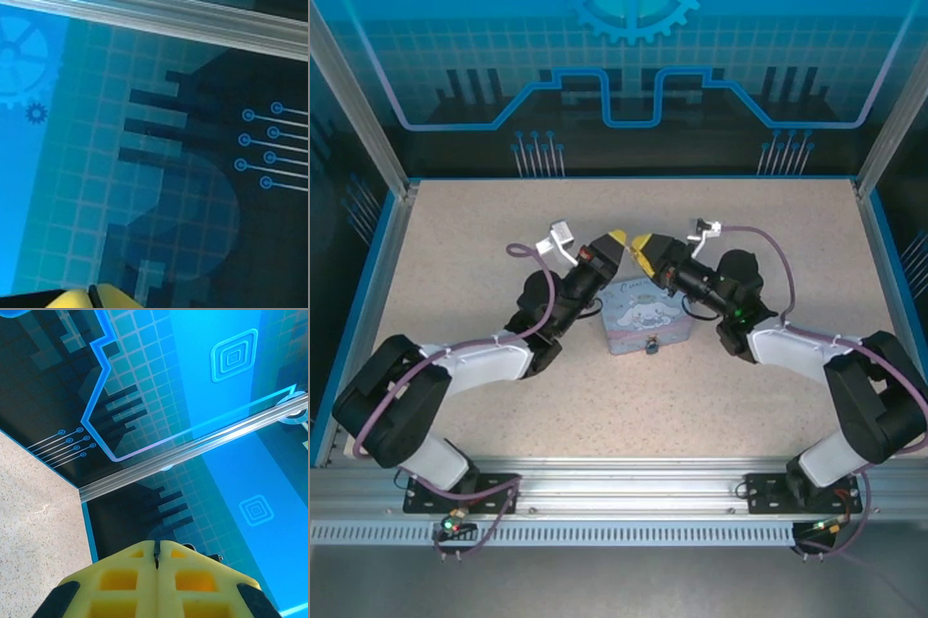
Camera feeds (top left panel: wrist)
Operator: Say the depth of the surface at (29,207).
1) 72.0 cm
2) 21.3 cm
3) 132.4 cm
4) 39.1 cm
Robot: 1
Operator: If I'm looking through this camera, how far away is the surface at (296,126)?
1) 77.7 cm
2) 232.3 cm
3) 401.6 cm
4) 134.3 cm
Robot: 1
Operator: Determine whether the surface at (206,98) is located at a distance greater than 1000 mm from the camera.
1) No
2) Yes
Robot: 1
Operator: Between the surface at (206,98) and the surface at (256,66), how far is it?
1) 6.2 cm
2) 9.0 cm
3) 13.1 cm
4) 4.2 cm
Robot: 2
